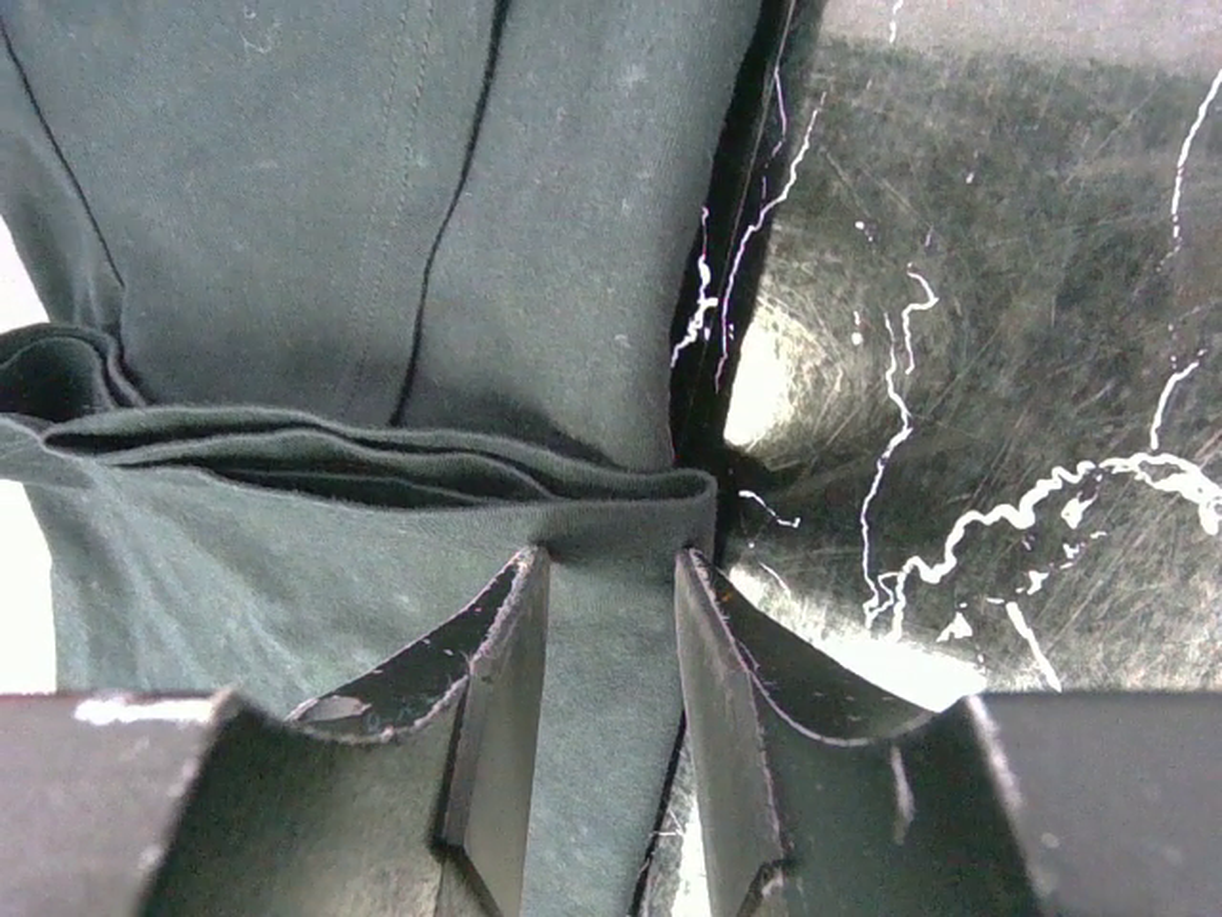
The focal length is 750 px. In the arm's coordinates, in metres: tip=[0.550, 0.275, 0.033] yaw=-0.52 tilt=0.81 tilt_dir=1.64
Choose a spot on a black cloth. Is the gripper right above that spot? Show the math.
Black cloth: at (354, 253)
Going straight down, the gripper lands at: (630, 551)
Error right in the picture ≈ -0.074 m
Error up in the picture ≈ 0.063 m
Picture right, in the arm's axes = (cos(yaw), sin(yaw)) = (cos(-0.52), sin(-0.52)) = (0.868, -0.497)
Picture up, in the arm's axes = (-sin(yaw), cos(yaw)) = (0.497, 0.868)
Move = error right * picture right + error up * picture up = -0.074 * (0.868, -0.497) + 0.063 * (0.497, 0.868) = (-0.033, 0.091) m
Target = tip + move = (0.550, 0.275) + (-0.033, 0.091) = (0.517, 0.366) m
Length of the move = sqrt((-0.033)^2 + 0.091^2) = 0.097 m
Lined up (within 0.02 m)? 0.097 >= 0.02, so no
